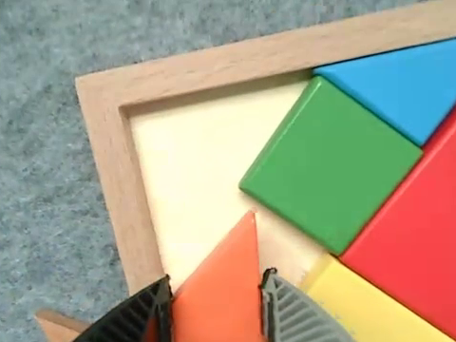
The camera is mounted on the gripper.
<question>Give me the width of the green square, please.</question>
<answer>3.5 cm</answer>
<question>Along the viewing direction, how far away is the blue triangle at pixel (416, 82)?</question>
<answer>10.9 cm</answer>
